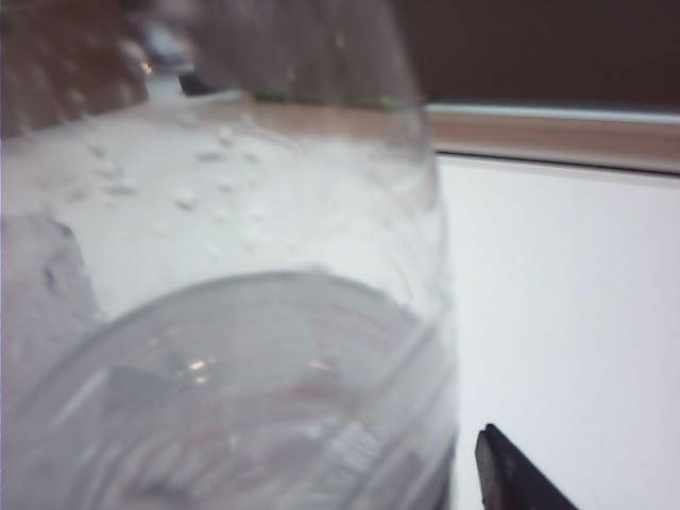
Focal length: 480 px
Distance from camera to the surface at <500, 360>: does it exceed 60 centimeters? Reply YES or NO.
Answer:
NO
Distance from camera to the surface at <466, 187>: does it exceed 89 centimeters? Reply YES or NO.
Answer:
NO
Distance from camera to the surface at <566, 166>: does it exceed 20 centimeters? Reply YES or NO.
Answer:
YES
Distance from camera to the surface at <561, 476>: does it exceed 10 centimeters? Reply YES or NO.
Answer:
YES
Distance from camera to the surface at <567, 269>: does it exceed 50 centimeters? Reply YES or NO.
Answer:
NO
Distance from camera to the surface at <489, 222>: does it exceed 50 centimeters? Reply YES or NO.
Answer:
NO
